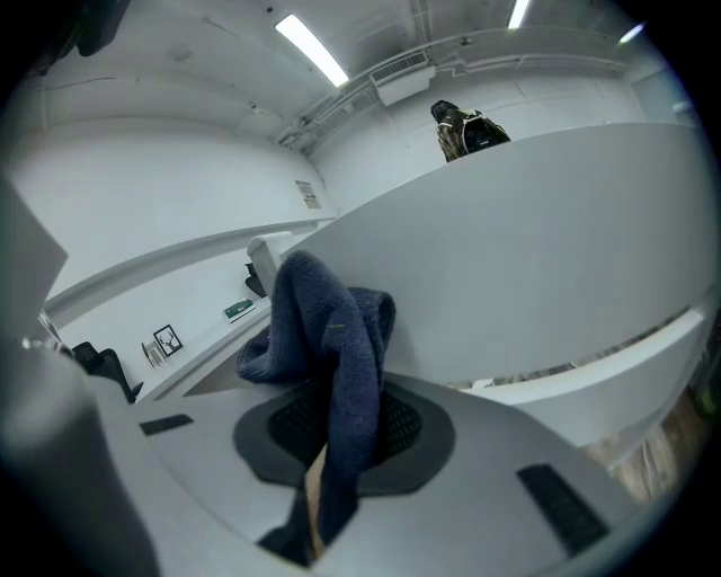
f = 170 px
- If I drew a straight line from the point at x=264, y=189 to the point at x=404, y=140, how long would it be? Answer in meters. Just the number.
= 2.48
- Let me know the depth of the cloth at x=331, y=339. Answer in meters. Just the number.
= 0.06
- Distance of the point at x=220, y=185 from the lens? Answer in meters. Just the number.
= 1.37
